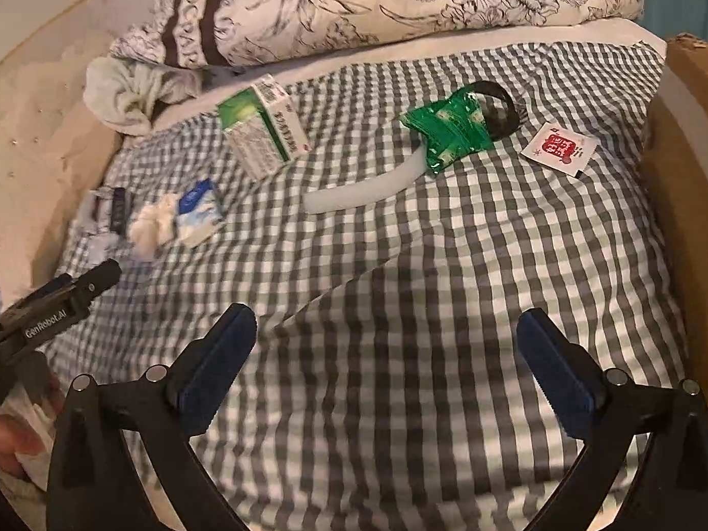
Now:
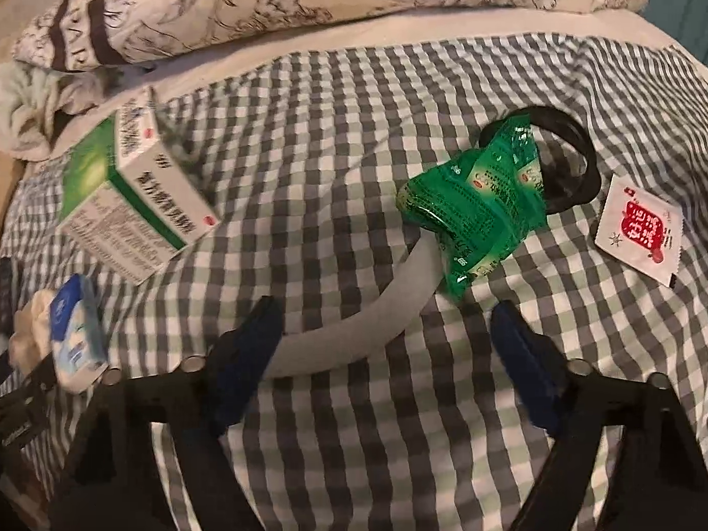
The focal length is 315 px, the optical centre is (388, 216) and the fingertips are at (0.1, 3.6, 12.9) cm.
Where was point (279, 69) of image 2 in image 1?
[345, 74]
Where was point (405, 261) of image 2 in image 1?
[410, 161]
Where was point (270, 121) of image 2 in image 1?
[341, 102]
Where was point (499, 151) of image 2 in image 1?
[455, 103]
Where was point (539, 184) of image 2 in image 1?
[483, 121]
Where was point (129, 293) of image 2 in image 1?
[247, 187]
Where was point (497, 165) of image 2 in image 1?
[454, 109]
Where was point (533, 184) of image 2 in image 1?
[479, 121]
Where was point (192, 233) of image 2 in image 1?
[295, 153]
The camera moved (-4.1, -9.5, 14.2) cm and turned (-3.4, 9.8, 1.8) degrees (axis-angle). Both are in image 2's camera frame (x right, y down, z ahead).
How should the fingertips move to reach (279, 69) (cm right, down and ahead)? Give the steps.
Match in image 1: (345, 74)
Lens distortion: noticeable, but triangulation still works here
Corrected for the turn = (345, 74) rotated by (3.4, -9.8, -1.8) degrees = (281, 47)
Shift in y = 47 − 69 = -22 px
Pixels from centre = 47 − 216 = -169 px
Depth = (focal length × move down − pixels from centre × move ahead) ÷ shift = (315 × (-9.5) − (-169) × 14.2) ÷ (-22) = (-2992.5 − (-2399.8)) ÷ (-22) = -592.7 ÷ (-22) = 26.9 cm
Right of the camera ≈ -10.5 cm
Down from the camera ≈ -14.3 cm
Offset = (right, down, depth) − fingertips = (-10.5, -14.3, 26.9) − (0.1, 3.6, 12.9) = (-10.6, -17.9, 14.0) cm
Would closing now pinch that exact spot? no
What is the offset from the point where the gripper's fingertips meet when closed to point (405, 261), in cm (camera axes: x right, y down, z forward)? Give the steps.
Match in image 1: (410, 161)
Lens distortion: small
Corrected for the turn = (410, 161) rotated by (3.4, -9.8, -1.8) degrees = (354, 141)
Shift in y = 141 − 261 = -120 px
Pixels from centre = 141 − 216 = -75 px
Depth = (focal length × move down − pixels from centre × move ahead) ÷ shift = (315 × (-9.5) − (-75) × 14.2) ÷ (-120) = (-2992.5 − (-1065)) ÷ (-120) = -1927.5 ÷ (-120) = 16.1 cm
Right of the camera = (x − centre x) × depth ÷ focal length = (405 − 388) × 16.1 ÷ 315 = 0.9 cm
Down from the camera = (y − centre y) × depth ÷ focal length = (261 − 216) × 16.1 ÷ 315 = 2.3 cm
Offset = (right, down, depth) − fingertips = (0.9, 2.3, 16.1) − (0.1, 3.6, 12.9) = (0.8, -1.3, 3.2) cm
Would closing now pinch that exact spot? no
